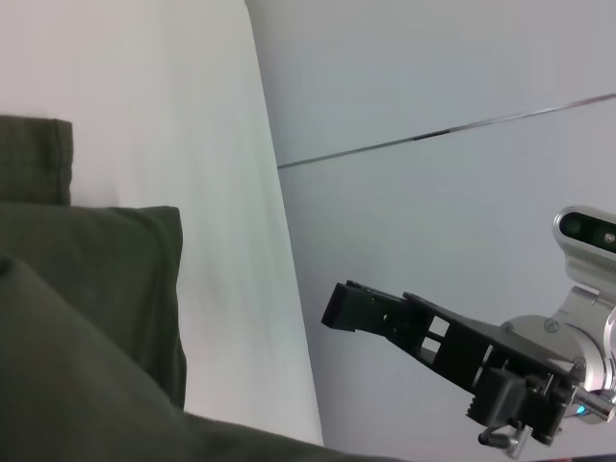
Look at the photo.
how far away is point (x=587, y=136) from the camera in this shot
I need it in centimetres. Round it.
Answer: 62 cm
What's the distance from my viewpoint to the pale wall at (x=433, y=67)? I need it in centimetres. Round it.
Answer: 64 cm
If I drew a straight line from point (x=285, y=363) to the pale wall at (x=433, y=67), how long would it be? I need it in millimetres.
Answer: 355 mm
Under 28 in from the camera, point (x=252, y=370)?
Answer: yes
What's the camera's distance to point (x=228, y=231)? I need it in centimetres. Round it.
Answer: 48 cm
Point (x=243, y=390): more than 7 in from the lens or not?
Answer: yes
